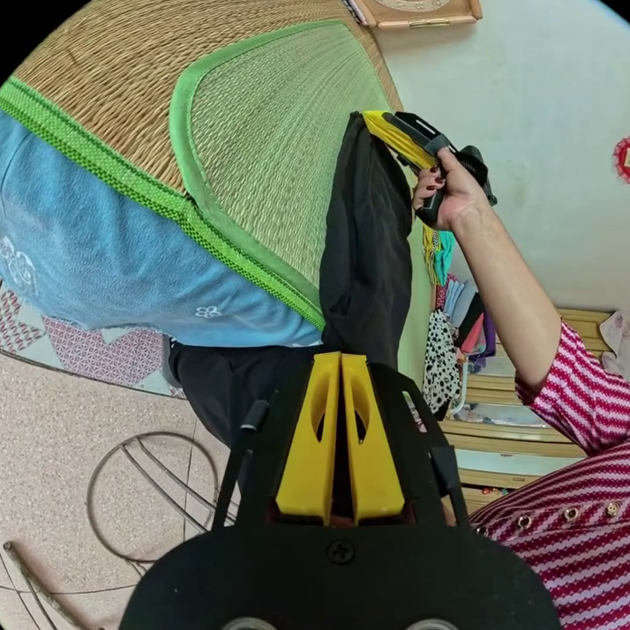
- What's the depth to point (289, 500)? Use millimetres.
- 54 mm
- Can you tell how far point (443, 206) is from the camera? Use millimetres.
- 275 mm
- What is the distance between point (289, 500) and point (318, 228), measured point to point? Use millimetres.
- 238 mm
